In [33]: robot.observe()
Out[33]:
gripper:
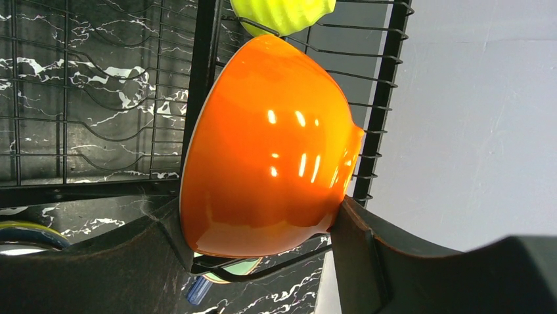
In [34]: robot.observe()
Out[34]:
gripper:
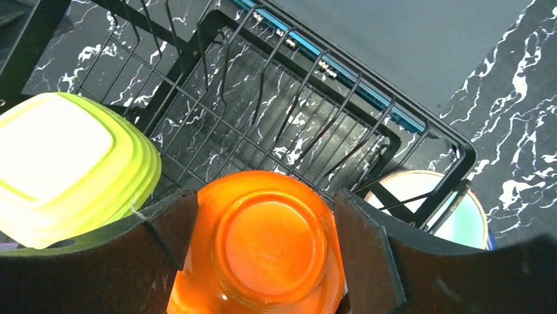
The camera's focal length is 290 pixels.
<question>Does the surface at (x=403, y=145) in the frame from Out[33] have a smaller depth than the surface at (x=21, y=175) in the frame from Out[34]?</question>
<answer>No.</answer>
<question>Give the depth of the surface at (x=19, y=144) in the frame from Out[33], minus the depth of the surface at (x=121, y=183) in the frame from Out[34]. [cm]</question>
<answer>10.1 cm.</answer>
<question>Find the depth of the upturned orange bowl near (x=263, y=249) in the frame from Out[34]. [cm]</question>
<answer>13.3 cm.</answer>
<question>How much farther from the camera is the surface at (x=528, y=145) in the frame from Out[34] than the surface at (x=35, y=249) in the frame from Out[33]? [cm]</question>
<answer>14.2 cm.</answer>
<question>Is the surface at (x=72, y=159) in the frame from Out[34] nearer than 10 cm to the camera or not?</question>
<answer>No.</answer>
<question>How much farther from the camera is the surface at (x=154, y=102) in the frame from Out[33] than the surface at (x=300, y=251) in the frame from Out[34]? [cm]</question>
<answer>22.8 cm.</answer>
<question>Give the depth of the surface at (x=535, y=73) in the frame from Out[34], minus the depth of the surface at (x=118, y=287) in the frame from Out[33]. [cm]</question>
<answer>29.6 cm.</answer>
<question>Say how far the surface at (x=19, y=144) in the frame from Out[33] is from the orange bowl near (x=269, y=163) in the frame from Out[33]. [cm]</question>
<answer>30.9 cm.</answer>
